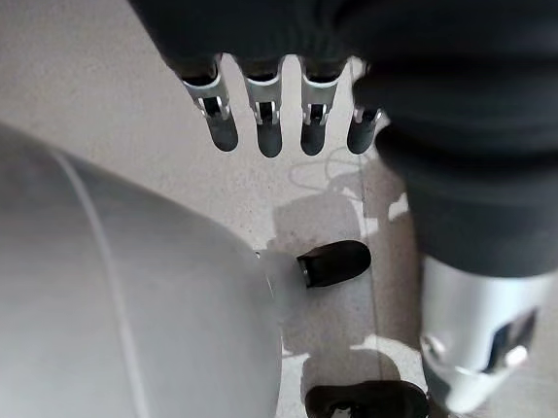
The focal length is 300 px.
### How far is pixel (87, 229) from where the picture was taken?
That's 108 mm.

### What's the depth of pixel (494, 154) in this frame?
About 62 mm.

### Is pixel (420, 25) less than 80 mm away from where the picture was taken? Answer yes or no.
yes

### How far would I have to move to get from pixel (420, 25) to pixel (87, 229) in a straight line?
My estimate is 114 mm.

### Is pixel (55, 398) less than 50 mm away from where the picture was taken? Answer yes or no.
no

